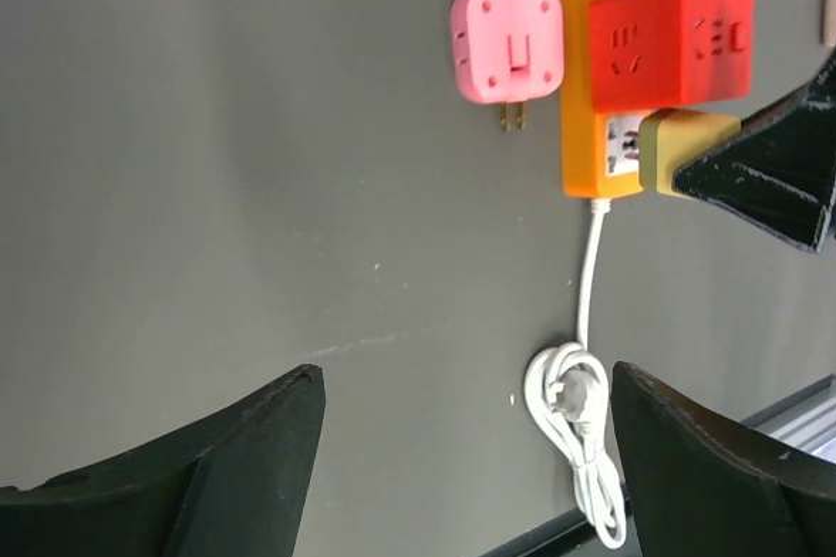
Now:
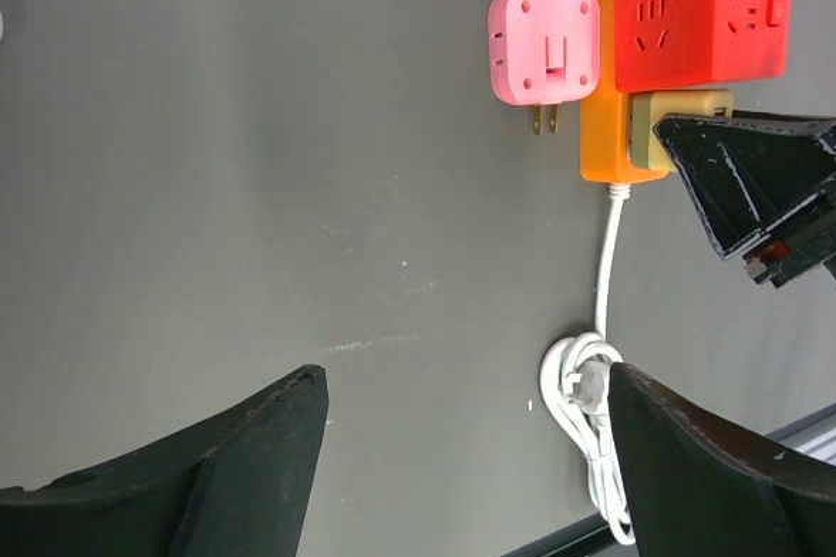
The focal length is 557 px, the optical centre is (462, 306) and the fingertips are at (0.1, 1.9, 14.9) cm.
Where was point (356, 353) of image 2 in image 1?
[334, 356]
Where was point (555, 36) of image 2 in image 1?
[517, 34]
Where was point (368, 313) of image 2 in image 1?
[345, 316]
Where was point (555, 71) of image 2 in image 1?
[519, 69]
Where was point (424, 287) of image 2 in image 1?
[400, 289]
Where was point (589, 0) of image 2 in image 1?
out of view
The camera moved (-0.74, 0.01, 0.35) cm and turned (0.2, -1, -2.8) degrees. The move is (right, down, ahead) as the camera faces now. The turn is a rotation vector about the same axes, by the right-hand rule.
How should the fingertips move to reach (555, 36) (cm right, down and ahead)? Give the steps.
Match in image 1: (517, 34)
Lens distortion: small
With the camera's turn undone = (517, 34) rotated by (-0.2, 1, 2.8) degrees = (540, 39)
Parallax in x = 540 - 555 = -15 px
Pixels from centre = 540 - 462 = 78 px
Depth = (focal length * move right - pixels from centre * move ahead) / parallax = (557 * (-0.74) - 78 * 0.35) / (-15) = (-412.18 - 27.3) / (-15) = -439.48 / (-15) = 29.3 cm
Right of the camera = (x - centre x) * depth / focal length = (555 - 462) * 29.3 / 557 = 4.9 cm
Down from the camera = (y - centre y) * depth / focal length = (36 - 306) * 29.3 / 557 = -14.2 cm
From the fingertips = (right, down, depth) - fingertips = (4.9, -14.2, 29.3) - (0.1, 1.9, 14.9) = (4.8, -16.1, 14.4) cm
Between the fingers? no
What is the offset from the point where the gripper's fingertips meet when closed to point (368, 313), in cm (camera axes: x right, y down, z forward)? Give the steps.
Match in image 1: (345, 316)
Lens distortion: small
With the camera's turn undone = (345, 316) rotated by (-0.2, 1, 2.8) degrees = (355, 312)
Parallax in x = 355 - 368 = -13 px
Pixels from centre = 355 - 462 = -107 px
Depth = (focal length * move right - pixels from centre * move ahead) / parallax = (557 * (-0.74) - (-107) * 0.35) / (-13) = (-412.18 - (-37.45)) / (-13) = -374.73 / (-13) = 28.8 cm
Right of the camera = (x - centre x) * depth / focal length = (368 - 462) * 28.8 / 557 = -4.9 cm
Down from the camera = (y - centre y) * depth / focal length = (313 - 306) * 28.8 / 557 = 0.4 cm
From the fingertips = (right, down, depth) - fingertips = (-4.9, 0.4, 28.8) - (0.1, 1.9, 14.9) = (-5.0, -1.5, 13.9) cm
Between the fingers? no
